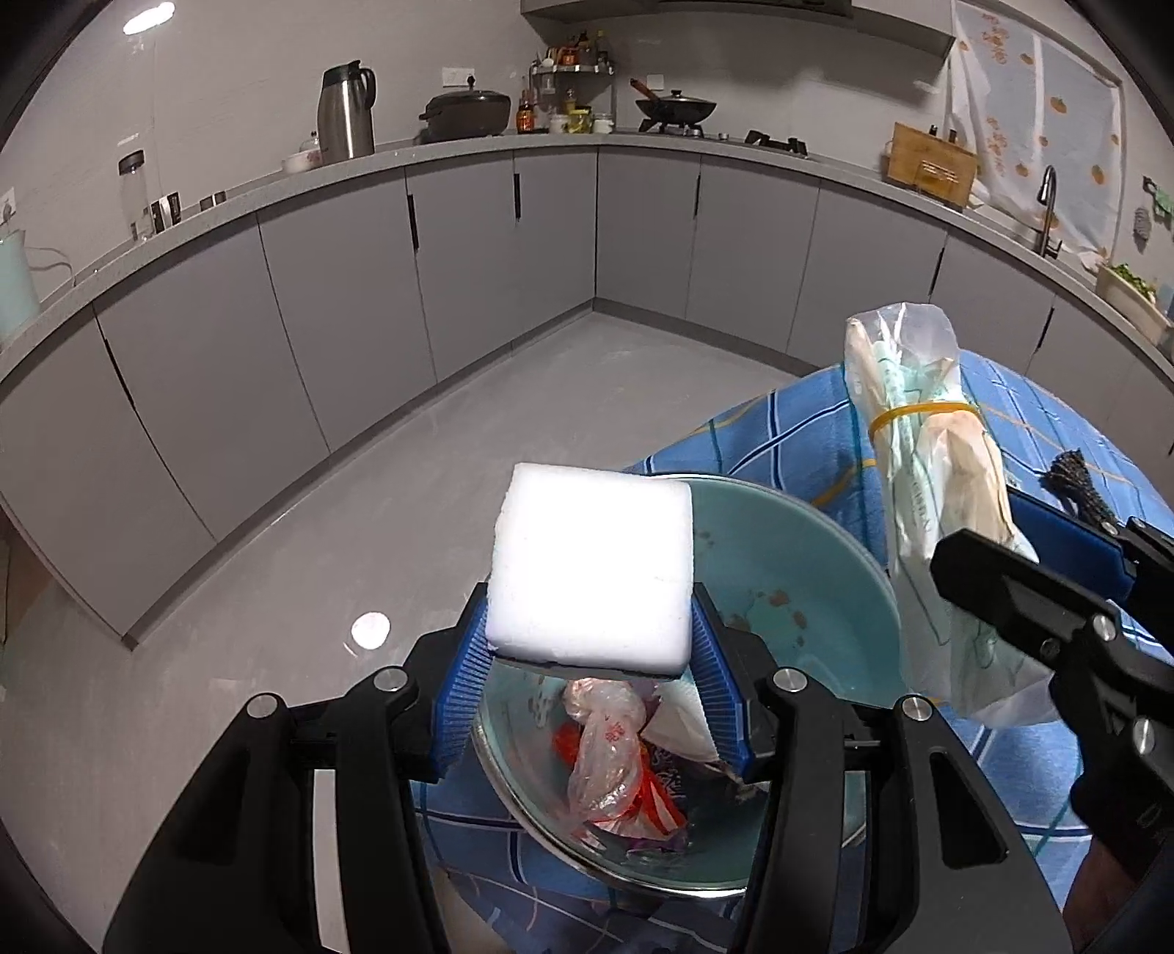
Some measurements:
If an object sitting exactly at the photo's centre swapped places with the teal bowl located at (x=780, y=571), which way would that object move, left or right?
right
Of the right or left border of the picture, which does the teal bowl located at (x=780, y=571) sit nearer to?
right
